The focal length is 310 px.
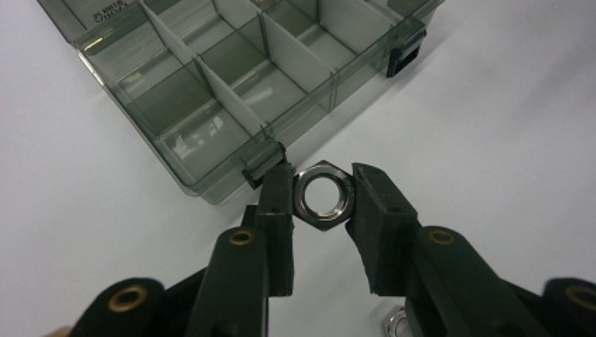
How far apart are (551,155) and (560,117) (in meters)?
0.029

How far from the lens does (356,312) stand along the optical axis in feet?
0.522

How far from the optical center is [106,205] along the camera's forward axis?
0.187 meters

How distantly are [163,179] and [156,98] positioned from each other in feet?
0.164

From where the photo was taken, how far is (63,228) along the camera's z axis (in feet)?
0.601

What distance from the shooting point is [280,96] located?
0.208 meters

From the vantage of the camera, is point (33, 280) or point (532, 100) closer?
point (33, 280)

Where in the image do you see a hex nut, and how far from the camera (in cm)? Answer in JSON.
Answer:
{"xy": [321, 194], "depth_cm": 18.2}

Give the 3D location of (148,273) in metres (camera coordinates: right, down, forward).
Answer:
(-0.084, 0.059, 0.171)

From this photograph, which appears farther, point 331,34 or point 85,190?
point 331,34

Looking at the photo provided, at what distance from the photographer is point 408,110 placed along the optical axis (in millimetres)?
200

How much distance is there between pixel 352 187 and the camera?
0.087 metres

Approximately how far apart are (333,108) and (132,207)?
0.458 feet

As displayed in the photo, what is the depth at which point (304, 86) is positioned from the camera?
0.202m

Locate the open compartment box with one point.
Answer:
(232, 77)

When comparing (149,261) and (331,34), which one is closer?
(149,261)

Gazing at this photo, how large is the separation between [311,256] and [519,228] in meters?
0.118

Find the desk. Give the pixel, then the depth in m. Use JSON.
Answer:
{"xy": [494, 127], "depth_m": 0.193}

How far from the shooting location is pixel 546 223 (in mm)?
170

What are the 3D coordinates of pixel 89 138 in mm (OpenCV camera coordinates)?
(-141, -21, 205)
